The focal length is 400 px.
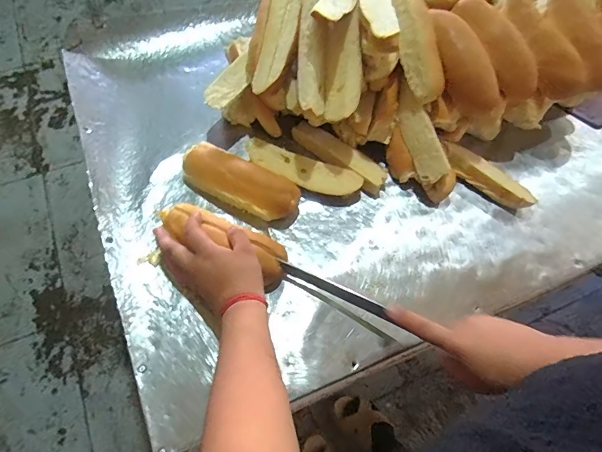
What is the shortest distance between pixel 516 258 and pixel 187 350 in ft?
1.340

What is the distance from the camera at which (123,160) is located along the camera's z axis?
0.521 m

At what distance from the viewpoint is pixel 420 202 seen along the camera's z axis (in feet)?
1.727

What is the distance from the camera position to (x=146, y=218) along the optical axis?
491 mm

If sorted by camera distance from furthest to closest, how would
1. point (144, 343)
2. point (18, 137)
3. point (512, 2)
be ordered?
point (18, 137) > point (512, 2) > point (144, 343)

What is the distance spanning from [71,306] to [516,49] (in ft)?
4.451

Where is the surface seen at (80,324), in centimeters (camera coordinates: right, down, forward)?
(-69.5, 31.2, 124.7)

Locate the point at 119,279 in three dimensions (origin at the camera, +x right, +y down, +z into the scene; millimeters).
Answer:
(-206, 61, 449)

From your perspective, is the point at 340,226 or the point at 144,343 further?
the point at 340,226

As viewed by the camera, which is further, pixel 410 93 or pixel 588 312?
pixel 588 312

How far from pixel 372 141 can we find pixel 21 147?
1.537 m

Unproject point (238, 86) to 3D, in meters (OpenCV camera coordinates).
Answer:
(-0.081, -0.180, 0.512)

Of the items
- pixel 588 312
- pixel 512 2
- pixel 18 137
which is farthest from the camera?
pixel 18 137

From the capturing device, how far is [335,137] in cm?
55.0

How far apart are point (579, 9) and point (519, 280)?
37.1 centimetres

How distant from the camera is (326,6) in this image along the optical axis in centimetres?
43.4

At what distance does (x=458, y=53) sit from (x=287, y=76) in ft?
0.698

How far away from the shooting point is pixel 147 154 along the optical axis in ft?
1.761

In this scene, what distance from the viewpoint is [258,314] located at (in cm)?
36.8

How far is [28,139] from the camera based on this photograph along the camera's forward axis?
60.49 inches

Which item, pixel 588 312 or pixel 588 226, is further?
pixel 588 312

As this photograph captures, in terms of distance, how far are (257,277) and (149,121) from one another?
0.999ft

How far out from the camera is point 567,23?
0.520 metres
